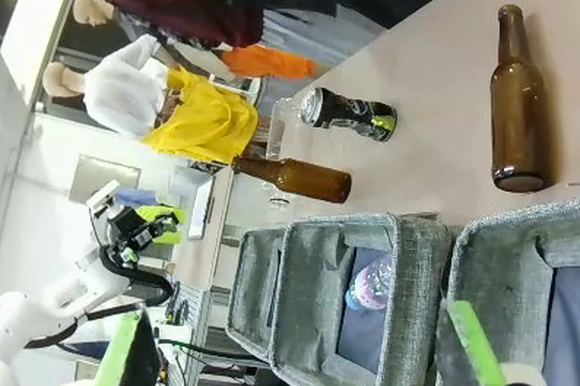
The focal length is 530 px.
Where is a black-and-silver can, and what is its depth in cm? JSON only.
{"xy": [325, 110], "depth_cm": 72.5}
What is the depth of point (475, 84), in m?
0.59
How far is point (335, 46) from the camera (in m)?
2.15
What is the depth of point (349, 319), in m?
0.72
